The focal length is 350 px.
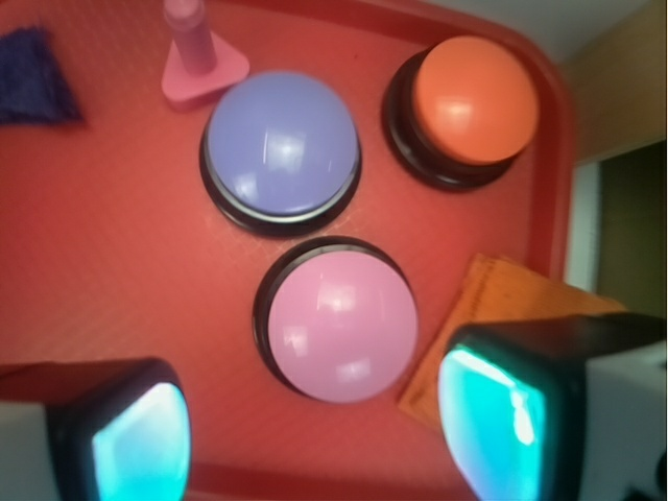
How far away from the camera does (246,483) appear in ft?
0.582

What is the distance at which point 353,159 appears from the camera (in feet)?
0.548

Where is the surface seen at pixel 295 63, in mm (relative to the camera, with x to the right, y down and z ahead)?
(-12, -113, 198)

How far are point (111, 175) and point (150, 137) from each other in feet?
0.100

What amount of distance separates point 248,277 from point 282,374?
0.190 feet

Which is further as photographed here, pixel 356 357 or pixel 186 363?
pixel 186 363

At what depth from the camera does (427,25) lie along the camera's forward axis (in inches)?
7.77

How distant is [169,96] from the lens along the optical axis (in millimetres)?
179

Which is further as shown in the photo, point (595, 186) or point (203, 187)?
point (595, 186)

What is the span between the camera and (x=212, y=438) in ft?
0.598

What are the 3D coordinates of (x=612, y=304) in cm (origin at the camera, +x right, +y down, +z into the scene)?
(15.2, 2.5, 16.5)

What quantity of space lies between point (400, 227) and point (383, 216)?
0.011 metres

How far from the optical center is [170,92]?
7.03 inches

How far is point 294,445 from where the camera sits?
7.38 inches

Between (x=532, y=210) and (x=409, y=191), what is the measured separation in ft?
0.265

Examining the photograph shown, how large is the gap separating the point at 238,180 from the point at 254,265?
0.168ft

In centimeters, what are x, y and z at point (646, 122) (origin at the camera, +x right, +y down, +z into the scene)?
(16.7, -6.8, 15.4)

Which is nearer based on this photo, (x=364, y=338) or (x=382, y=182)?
(x=364, y=338)

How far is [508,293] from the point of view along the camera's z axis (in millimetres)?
189

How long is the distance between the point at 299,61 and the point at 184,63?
6.5 centimetres

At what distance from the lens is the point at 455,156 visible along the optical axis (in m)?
0.174
